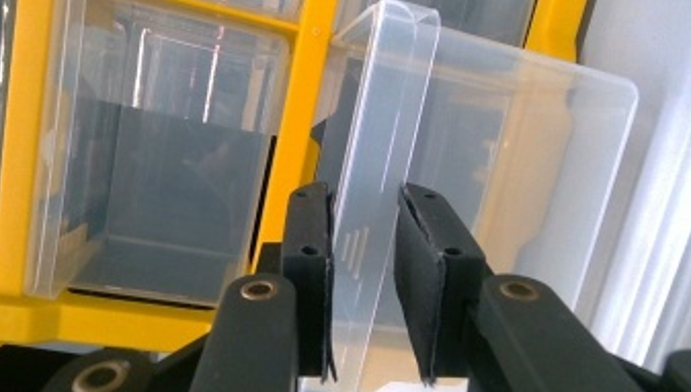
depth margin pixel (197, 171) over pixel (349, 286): 76 millimeters
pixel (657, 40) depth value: 160 millimeters
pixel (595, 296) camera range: 168 millimeters
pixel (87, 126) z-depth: 154 millimeters
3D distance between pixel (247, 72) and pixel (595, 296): 154 millimeters
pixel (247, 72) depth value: 168 millimeters
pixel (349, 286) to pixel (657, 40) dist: 144 millimeters
